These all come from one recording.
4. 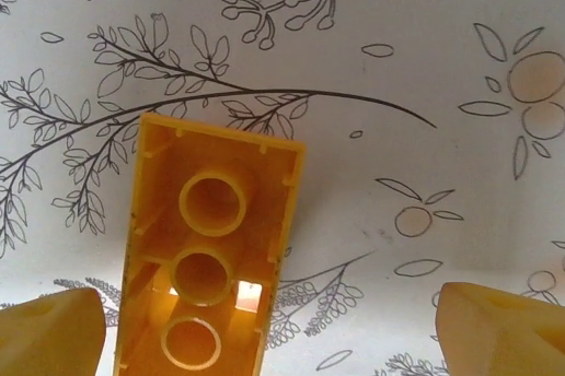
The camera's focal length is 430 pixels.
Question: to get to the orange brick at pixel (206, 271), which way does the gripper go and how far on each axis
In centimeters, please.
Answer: left: 1.4, up: 0.7, forward: 0.3

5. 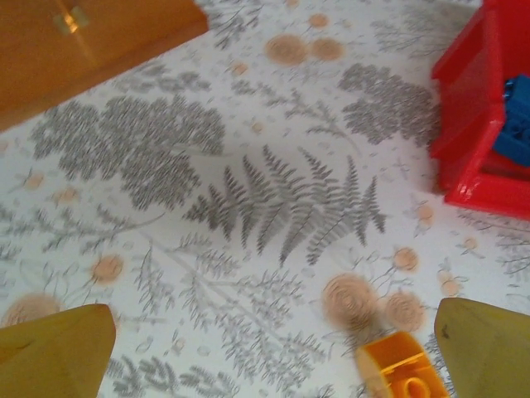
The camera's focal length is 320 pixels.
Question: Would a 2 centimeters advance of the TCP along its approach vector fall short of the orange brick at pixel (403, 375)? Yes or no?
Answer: yes

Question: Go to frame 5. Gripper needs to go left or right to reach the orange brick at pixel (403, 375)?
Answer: right

